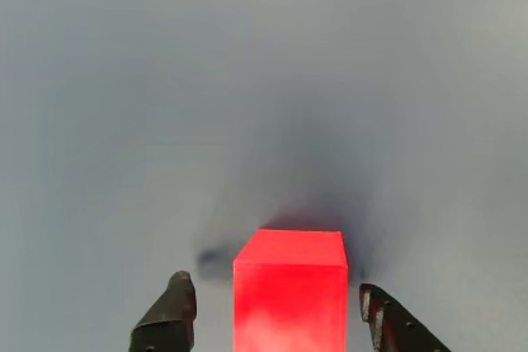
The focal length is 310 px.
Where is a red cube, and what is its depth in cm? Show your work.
Position in the image: (290, 282)
Edge pixels: (234, 300), (346, 303)
Size in pixels = sqrt((346 - 234)^2 + (303 - 300)^2) = 112 px
Physical size ≈ 3.8 cm
Depth = focal length * physical size / size in pixels = 310 * 3.8 / 112 = 10.5 cm
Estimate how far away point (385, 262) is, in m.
0.150
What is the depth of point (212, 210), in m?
0.151
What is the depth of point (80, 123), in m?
0.148
